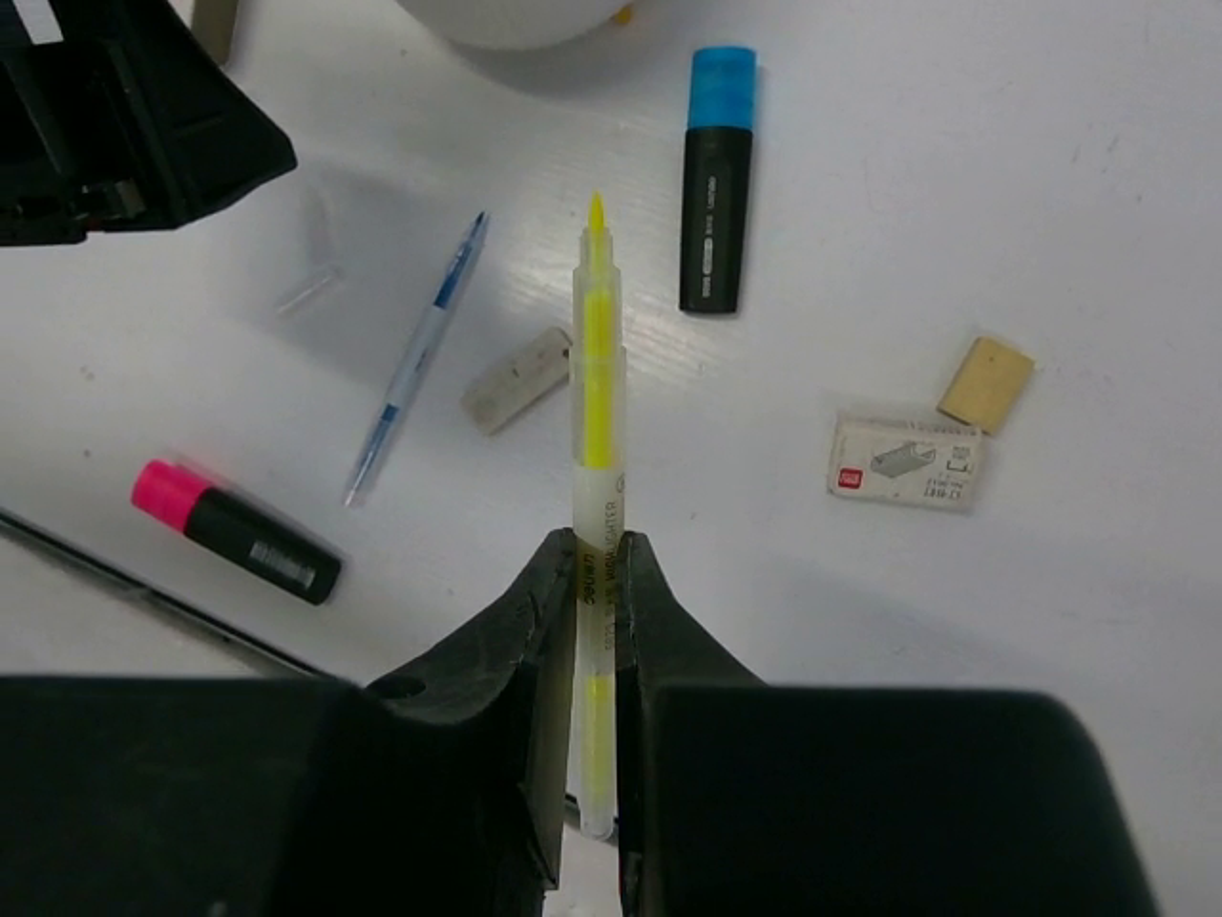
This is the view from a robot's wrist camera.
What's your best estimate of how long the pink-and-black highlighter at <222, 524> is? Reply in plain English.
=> Physically, the pink-and-black highlighter at <222, 524> is about 106mm in length.
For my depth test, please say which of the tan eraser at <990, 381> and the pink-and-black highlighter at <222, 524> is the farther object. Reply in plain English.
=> Comparing how far the tan eraser at <990, 381> and the pink-and-black highlighter at <222, 524> are from the camera, the farther is the pink-and-black highlighter.
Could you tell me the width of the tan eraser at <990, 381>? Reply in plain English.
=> The real width of the tan eraser at <990, 381> is roughly 24mm.
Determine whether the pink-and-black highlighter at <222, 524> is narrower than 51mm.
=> yes
